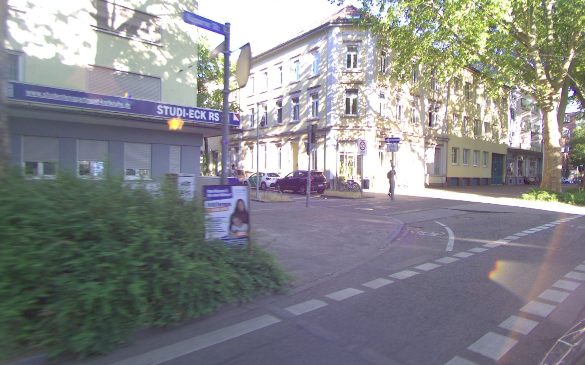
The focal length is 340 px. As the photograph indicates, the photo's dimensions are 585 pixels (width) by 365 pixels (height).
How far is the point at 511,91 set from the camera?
43.7 meters

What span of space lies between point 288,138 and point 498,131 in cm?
2872

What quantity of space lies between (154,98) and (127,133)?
2.14m

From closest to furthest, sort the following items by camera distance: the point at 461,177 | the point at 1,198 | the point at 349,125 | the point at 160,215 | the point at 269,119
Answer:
the point at 1,198 → the point at 160,215 → the point at 349,125 → the point at 269,119 → the point at 461,177

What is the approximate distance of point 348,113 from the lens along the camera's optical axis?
1029 inches

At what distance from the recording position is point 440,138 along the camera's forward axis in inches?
1278

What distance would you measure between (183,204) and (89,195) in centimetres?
168

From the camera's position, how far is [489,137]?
130 ft

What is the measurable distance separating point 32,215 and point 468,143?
39.5 m

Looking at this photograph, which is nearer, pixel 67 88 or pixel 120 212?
pixel 120 212

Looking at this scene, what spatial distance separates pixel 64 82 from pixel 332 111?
17.6 metres

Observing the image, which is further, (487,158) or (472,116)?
(487,158)

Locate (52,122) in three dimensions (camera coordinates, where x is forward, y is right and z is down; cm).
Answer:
(1316, -932, -224)

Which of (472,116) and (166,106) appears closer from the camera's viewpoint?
(166,106)

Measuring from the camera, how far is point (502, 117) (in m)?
41.9

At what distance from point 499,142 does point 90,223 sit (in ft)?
156

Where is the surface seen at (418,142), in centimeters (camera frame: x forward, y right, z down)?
(3004, 1132, -349)

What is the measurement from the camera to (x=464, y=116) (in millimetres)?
35276

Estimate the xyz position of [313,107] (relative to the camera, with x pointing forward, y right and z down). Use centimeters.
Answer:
(2926, 185, -631)

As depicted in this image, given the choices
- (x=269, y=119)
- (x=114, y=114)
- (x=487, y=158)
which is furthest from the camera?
(x=487, y=158)

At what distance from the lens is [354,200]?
58.8 ft

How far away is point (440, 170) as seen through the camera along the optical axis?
33.0m

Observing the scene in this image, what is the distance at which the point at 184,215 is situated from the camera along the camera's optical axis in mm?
4243
